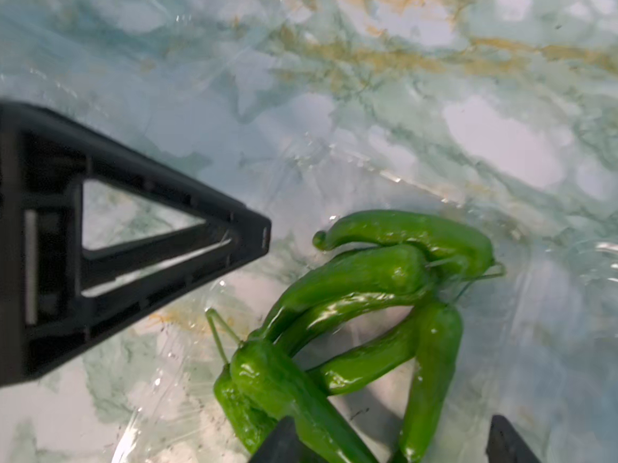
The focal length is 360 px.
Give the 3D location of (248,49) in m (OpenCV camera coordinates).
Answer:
(-0.042, -0.127, 0.283)

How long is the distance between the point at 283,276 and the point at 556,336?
0.16m

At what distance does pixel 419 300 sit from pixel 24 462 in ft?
0.75

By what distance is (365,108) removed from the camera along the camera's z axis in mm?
249

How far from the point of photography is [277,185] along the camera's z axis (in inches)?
9.67

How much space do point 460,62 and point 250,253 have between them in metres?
0.20

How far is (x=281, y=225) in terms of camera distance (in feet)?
0.78

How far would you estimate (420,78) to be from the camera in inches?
9.73

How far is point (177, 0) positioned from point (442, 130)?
232mm

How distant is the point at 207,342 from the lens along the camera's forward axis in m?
0.23

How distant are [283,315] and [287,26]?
0.21m

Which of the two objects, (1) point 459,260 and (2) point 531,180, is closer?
(1) point 459,260

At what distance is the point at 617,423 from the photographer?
16.4 centimetres

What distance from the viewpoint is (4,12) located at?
0.34m

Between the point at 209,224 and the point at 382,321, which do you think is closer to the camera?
the point at 209,224

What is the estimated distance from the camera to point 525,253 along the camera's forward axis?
0.20 m

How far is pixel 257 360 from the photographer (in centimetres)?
17.5

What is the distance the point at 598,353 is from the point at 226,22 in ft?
1.09

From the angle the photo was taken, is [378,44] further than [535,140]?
Yes

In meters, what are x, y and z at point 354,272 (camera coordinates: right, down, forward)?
(0.024, 0.019, 0.176)

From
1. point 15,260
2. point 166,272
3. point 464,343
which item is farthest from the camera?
point 464,343

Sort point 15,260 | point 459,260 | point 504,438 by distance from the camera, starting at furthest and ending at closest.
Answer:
point 459,260 > point 15,260 > point 504,438

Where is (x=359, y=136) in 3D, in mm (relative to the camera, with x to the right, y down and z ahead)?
(36, -61, 244)
